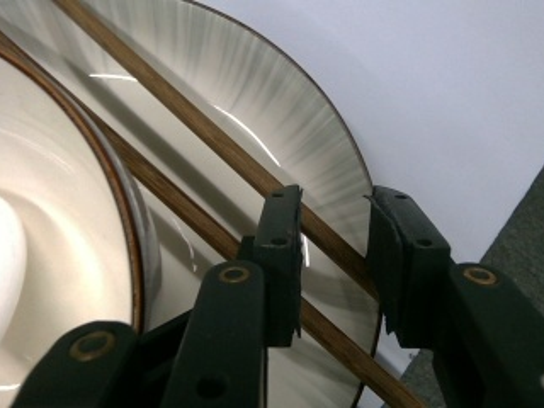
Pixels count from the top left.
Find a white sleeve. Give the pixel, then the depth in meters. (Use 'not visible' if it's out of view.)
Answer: not visible
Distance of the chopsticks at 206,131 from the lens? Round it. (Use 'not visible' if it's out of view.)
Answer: 0.13 meters
